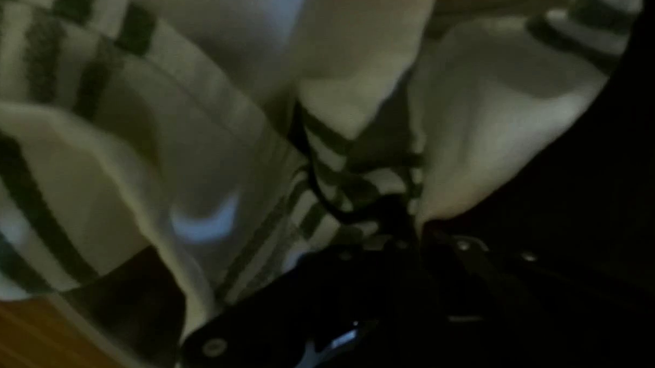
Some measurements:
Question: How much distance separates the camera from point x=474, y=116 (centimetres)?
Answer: 14.0 cm

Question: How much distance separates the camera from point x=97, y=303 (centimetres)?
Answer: 17.7 cm

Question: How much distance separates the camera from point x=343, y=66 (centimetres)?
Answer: 14.4 cm

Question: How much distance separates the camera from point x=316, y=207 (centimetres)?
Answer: 14.7 cm

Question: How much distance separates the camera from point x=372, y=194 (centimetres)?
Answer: 14.7 cm

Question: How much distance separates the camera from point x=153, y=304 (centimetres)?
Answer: 19.2 cm

